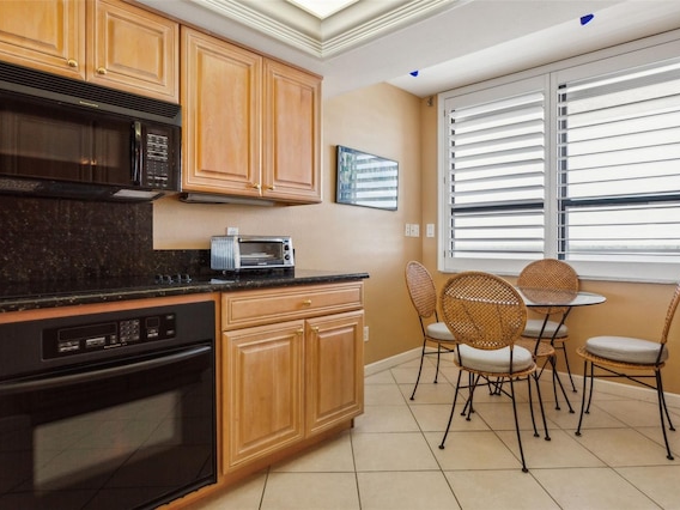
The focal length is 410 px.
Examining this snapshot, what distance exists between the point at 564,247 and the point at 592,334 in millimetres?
690

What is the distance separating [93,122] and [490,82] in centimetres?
317

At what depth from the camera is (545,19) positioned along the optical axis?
191cm

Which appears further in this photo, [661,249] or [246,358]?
[661,249]

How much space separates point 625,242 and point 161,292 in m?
3.06

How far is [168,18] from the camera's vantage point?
1.86m

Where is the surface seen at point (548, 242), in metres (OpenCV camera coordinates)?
(1.68, -0.10, 3.26)

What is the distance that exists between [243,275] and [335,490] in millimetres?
1128

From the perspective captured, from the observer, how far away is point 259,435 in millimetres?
1858

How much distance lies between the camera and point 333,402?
2.20 m

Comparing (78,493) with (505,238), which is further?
(505,238)

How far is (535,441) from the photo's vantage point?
7.45 ft

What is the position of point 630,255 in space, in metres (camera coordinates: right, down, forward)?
(2.07, 0.00, 2.89)

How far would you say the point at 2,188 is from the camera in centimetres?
160

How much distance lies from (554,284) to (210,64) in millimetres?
2775

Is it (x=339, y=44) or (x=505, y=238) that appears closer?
(x=339, y=44)

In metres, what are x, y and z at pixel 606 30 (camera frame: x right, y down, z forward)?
(1.80, -1.51, 2.74)

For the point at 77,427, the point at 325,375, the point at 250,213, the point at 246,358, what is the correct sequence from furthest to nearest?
the point at 250,213 > the point at 325,375 > the point at 246,358 > the point at 77,427

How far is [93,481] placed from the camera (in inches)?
54.9

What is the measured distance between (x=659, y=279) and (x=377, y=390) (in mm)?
2097

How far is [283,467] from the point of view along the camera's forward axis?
6.56 feet

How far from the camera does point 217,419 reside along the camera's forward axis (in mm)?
1731

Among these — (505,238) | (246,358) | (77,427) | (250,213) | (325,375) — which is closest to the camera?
(77,427)
